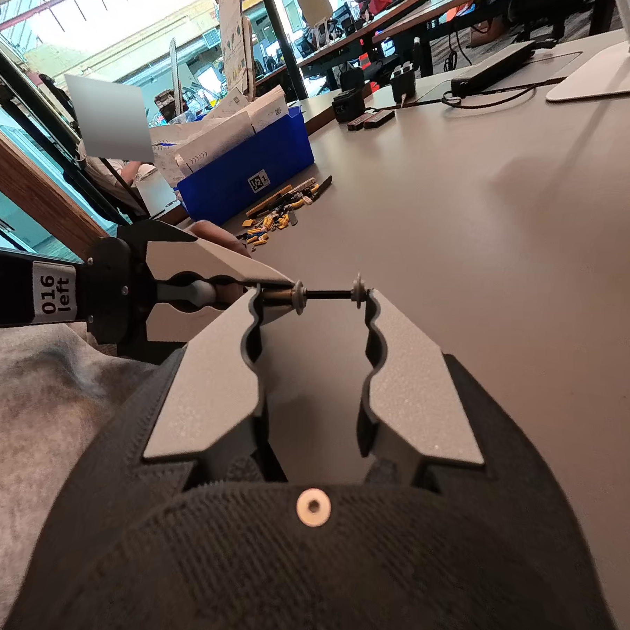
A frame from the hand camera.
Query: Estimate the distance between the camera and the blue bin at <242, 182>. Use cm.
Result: ~54.9 centimeters.
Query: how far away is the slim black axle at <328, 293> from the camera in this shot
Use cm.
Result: ~14.9 centimeters.
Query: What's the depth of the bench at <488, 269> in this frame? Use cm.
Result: ~22.6 centimeters.
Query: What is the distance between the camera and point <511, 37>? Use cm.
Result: ~316.0 centimeters.
